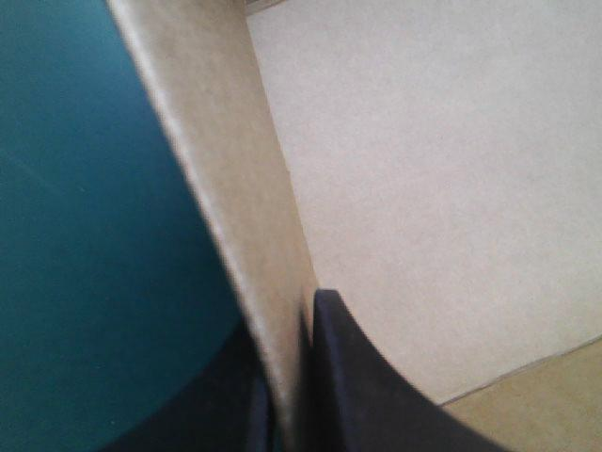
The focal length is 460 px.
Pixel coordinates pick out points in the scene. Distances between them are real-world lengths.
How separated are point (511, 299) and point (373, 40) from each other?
127 mm

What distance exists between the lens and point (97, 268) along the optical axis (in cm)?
17.5

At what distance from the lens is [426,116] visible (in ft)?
0.63

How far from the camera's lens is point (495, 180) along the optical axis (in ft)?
0.66

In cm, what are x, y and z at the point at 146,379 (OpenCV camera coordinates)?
(-5.9, 6.9, 18.3)

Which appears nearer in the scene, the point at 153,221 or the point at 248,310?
the point at 248,310

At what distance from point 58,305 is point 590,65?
23.2 centimetres

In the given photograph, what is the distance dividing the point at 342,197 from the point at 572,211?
0.331ft

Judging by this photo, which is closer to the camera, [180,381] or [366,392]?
[366,392]

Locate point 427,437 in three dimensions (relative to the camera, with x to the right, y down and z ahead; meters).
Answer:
(0.017, 0.030, 0.061)

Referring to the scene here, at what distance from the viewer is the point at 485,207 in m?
0.20

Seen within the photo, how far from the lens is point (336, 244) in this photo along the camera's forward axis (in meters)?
0.20

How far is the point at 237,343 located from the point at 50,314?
119 millimetres

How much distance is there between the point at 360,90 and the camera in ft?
0.62

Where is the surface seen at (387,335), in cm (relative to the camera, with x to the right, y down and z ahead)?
(3.8, 5.7, 20.0)

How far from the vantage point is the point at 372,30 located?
0.18 metres

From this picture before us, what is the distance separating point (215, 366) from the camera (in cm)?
8.2

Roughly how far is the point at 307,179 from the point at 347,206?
21 millimetres

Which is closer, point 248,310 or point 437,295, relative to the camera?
point 248,310

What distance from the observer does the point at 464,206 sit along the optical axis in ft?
0.66

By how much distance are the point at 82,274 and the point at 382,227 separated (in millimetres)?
120
